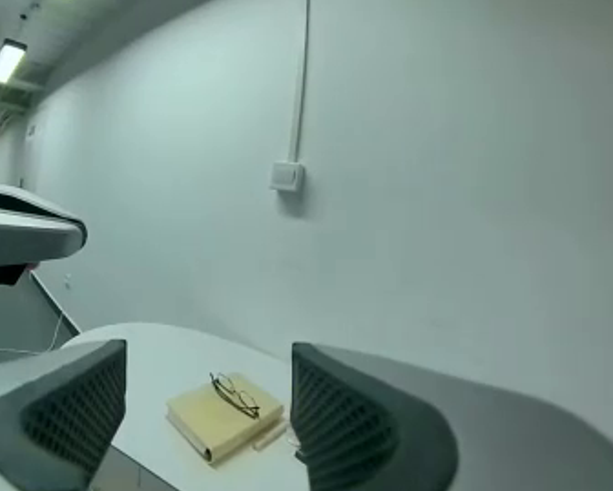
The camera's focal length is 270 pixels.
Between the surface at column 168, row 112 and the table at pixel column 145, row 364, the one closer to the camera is the table at pixel column 145, row 364.
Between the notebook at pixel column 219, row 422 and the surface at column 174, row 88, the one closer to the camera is the notebook at pixel column 219, row 422.
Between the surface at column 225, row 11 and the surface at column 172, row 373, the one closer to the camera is the surface at column 172, row 373.
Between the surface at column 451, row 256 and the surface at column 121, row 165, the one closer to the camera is the surface at column 451, row 256.
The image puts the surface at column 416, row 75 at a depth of 0.72m.
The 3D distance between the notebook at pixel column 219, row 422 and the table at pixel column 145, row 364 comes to 0.32m.
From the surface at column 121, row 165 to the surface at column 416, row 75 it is 1.44m.
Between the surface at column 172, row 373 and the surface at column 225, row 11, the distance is 1.43m.
